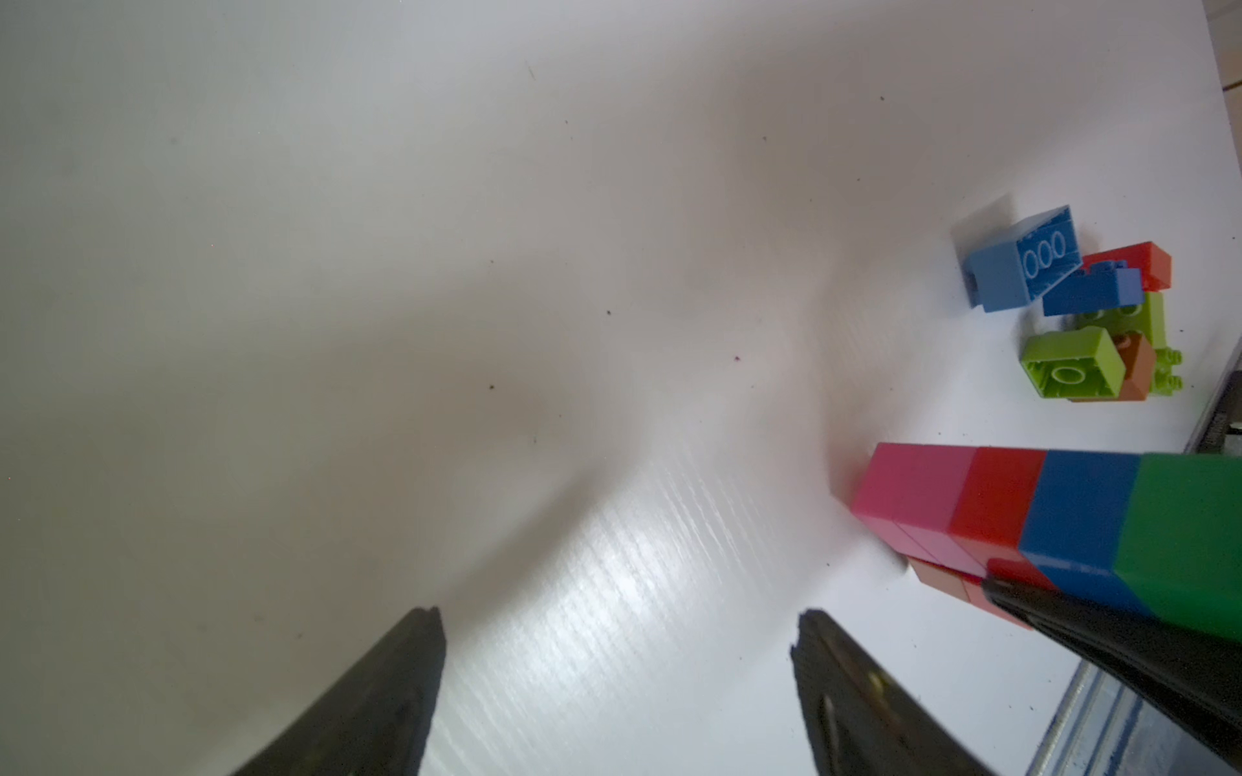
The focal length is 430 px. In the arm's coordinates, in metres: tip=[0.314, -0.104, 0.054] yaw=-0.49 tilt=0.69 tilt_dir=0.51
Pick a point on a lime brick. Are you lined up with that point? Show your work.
Lime brick: at (1071, 362)
Spot straight below the gripper: (563, 574)
Offset right in the image ≈ 0.276 m
Offset up in the image ≈ 0.075 m
Image right, in the arm's axes = (cos(yaw), sin(yaw)) = (cos(-0.49), sin(-0.49)) = (0.882, -0.471)
Image up, in the arm's axes = (-sin(yaw), cos(yaw)) = (0.471, 0.882)
Move = offset right × image right + offset up × image up = 0.276 × (0.882, -0.471) + 0.075 × (0.471, 0.882) = (0.279, -0.064) m
Goal = tip + move = (0.314, -0.104) + (0.279, -0.064) = (0.593, -0.168) m
Length of the move = √(0.279² + (-0.064)²) = 0.286 m
Lined up (within 0.02 m)? 0.286 ≥ 0.02, so no
